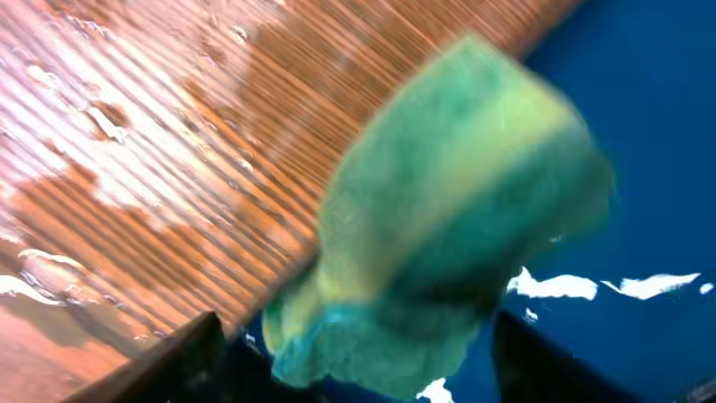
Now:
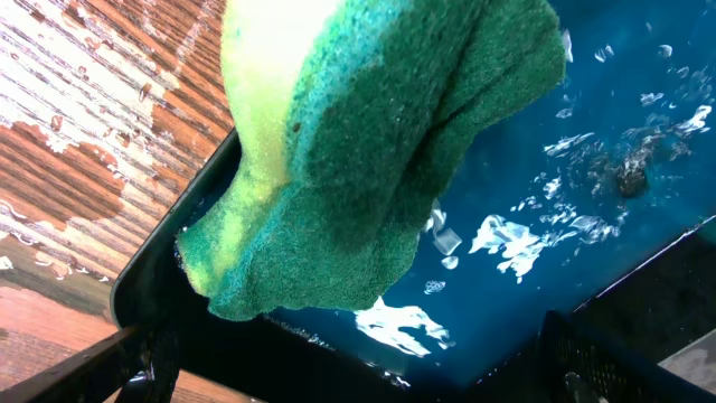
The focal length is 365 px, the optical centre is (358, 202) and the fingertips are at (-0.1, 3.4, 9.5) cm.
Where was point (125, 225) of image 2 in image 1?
[199, 296]
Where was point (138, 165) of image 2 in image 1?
[220, 246]
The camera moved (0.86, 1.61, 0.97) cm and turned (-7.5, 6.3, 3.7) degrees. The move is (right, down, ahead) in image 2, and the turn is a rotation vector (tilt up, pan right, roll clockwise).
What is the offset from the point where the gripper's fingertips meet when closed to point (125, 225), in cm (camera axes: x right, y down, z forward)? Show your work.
Same point in image 1: (199, 296)
Lens distortion: small
Corrected for the turn = (199, 296) rotated by (7.5, -6.3, -3.7) degrees = (159, 262)
Shift in y = 262 - 225 = 37 px
Pixels from centre = 262 - 202 = 60 px
Depth = (focal length * move down - pixels from centre * move ahead) / shift = (365 * 1.61 - 60 * 0.97) / 37 = (587.65 - 58.2) / 37 = 529.45 / 37 = 14.3 cm
Right of the camera = (x - centre x) * depth / focal length = (125 - 358) * 14.3 / 365 = -9.1 cm
Down from the camera = (y - centre y) * depth / focal length = (225 - 202) * 14.3 / 365 = 0.9 cm
From the fingertips = (right, down, depth) - fingertips = (-9.1, 0.9, 14.3) - (-0.1, 3.4, 9.5) = (-9.0, -2.5, 4.8) cm
Would closing now pinch that exact spot? no
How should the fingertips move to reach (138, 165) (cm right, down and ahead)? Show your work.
Same point in image 1: (220, 246)
Lens distortion: small
Corrected for the turn = (220, 246) rotated by (7.5, -6.3, -3.7) degrees = (175, 209)
Shift in y = 209 - 165 = 44 px
Pixels from centre = 209 - 202 = 7 px
Depth = (focal length * move down - pixels from centre * move ahead) / shift = (365 * 1.61 - 7 * 0.97) / 44 = (587.65 - 6.79) / 44 = 580.86 / 44 = 13.2 cm
Right of the camera: about -8.1 cm
Down from the camera: about -1.4 cm
From the fingertips = (right, down, depth) - fingertips = (-8.1, -1.4, 13.2) - (-0.1, 3.4, 9.5) = (-8.0, -4.8, 3.7) cm
Would closing now pinch that exact spot? no
